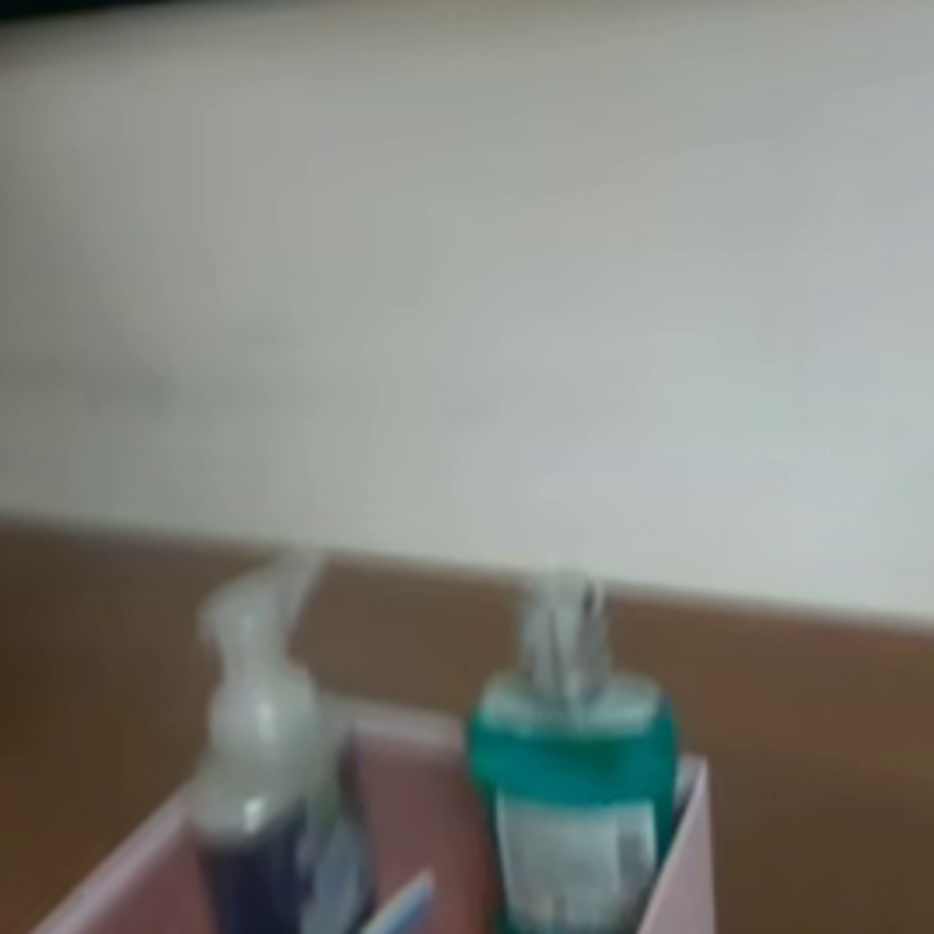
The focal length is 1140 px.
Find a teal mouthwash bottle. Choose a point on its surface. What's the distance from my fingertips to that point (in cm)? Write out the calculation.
Where the fingertips would meet: pixel (519, 811), depth ≈ 9.5 cm
Teal mouthwash bottle: pixel (575, 736), depth ≈ 39.2 cm
Forward = object depth - fingertip depth = 39.2 - 9.5 = 29.7 cm
Right of the fingertips ≈ 1.9 cm
Down from the fingertips ≈ 8.3 cm
Total distance = sqrt(forward^2 + right^2 + down^2) = sqrt(29.7^2 + 1.9^2 + 8.3^2) = 30.9 cm
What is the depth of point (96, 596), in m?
0.803
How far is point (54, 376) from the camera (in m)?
0.893
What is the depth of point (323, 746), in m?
0.443
